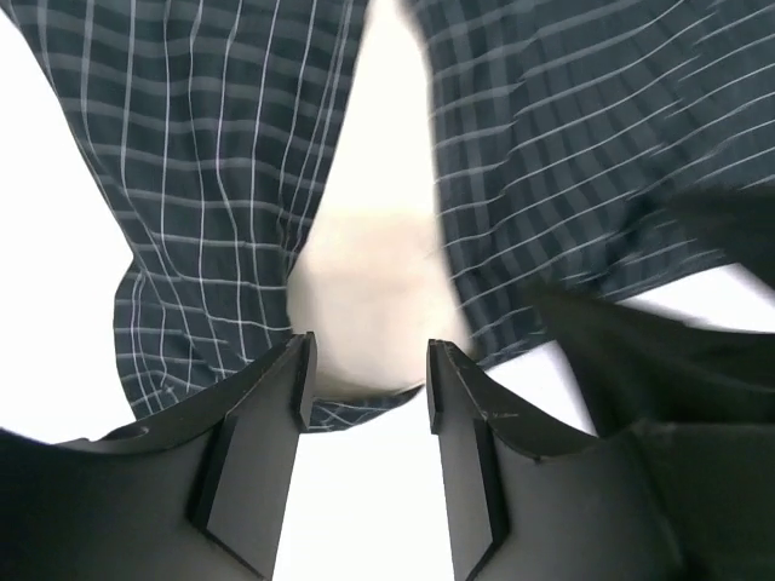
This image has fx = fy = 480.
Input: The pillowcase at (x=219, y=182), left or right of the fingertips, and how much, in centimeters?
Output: Left 7.5cm
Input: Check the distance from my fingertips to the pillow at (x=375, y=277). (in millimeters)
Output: 108mm
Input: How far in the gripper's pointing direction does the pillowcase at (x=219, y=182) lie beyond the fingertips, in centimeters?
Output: 10.4cm
